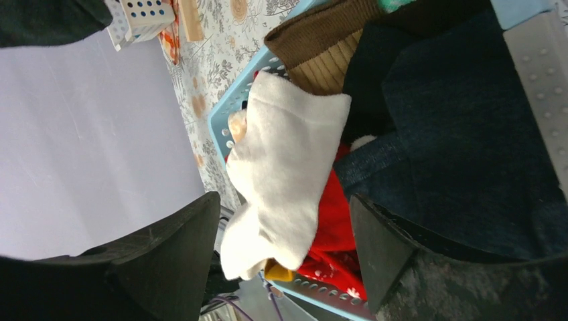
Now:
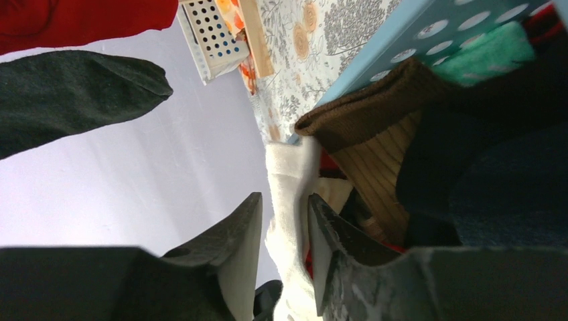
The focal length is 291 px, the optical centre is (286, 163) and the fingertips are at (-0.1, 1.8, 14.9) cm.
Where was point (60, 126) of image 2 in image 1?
out of view
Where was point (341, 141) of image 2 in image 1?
[300, 55]
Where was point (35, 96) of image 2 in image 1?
out of view
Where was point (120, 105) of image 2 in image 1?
[48, 22]
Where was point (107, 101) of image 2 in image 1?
[34, 14]
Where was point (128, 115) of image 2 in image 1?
[55, 38]
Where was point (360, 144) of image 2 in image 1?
[315, 57]
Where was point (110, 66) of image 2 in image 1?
out of view
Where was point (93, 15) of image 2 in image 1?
out of view
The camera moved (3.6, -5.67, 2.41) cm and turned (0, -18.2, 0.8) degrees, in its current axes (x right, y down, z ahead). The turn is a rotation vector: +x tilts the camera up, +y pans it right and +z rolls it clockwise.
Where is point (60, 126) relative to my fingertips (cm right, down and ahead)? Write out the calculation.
Same point in image 1: out of view, so can't triangulate
Depth by eye ≈ 23.8 cm
Right of the camera ≈ -18.8 cm
Down from the camera ≈ -3.1 cm
Offset = (right, down, depth) − fingertips = (-18.8, -3.1, 23.8) − (-0.1, 1.8, 14.9) = (-18.7, -4.9, 8.9) cm
Is that point where the fingertips would close? no
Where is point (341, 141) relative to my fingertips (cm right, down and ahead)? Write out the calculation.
Same point in image 1: (300, 55)
Lens distortion: small
Corrected for the turn = (300, 55) rotated by (0, 18.2, -0.8) degrees = (396, 47)
Disparity in y = 47 − 141 = -94 px
Pixels from centre = 47 − 163 = -116 px
Depth = (focal length × move down − pixels from centre × move ahead) ÷ disparity = (291 × (-5.67) − (-116) × 2.41) ÷ (-94) = (-1649.97 − (-279.56)) ÷ (-94) = -1370.41 ÷ (-94) = 14.6 cm
Right of the camera = (x − centre x) × depth ÷ focal length = (341 − 286) × 14.6 ÷ 291 = 2.8 cm
Down from the camera = (y − centre y) × depth ÷ focal length = (141 − 163) × 14.6 ÷ 291 = -1.1 cm
Offset = (right, down, depth) − fingertips = (2.8, -1.1, 14.6) − (-0.1, 1.8, 14.9) = (2.9, -2.9, -0.3) cm
Is that point where the fingertips would close? no
